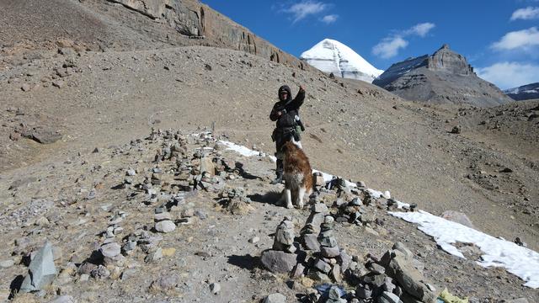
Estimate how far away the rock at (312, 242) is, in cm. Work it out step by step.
Edges: (312, 233), (312, 251)
Physical span: about 20.2 cm
Apparent span = 251 - 233 = 18 px
Focal length: about 370 px
Distance = focal length * physical span / apparent span = 370 * 20.2 / 18 = 415.2 cm
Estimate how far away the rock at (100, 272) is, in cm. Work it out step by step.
Edges: (90, 272), (110, 272)
Physical span: about 21.0 cm
Apparent span = 110 - 90 = 20 px
Distance = focal length * physical span / apparent span = 370 * 21.0 / 20 = 388.5 cm
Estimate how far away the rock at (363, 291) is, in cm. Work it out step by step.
Edges: (355, 291), (372, 291)
Physical span: about 16.2 cm
Apparent span = 372 - 355 = 17 px
Distance = focal length * physical span / apparent span = 370 * 16.2 / 17 = 352.6 cm
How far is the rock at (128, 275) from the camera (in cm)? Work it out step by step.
Edges: (120, 278), (137, 270)
Physical span: about 21.4 cm
Apparent span = sqrt((137 - 120)^2 + (278 - 270)^2) = 19 px
Distance = focal length * physical span / apparent span = 370 * 21.4 / 19 = 416.7 cm
